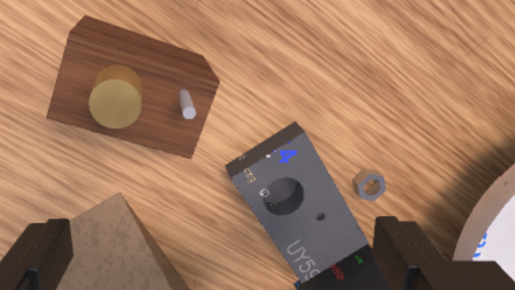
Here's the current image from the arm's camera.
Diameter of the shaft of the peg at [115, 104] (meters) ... 0.018
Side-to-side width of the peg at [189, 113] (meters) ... 0.005
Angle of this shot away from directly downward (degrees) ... 25
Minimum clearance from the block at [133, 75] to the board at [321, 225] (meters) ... 0.037
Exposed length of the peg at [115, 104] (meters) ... 0.024
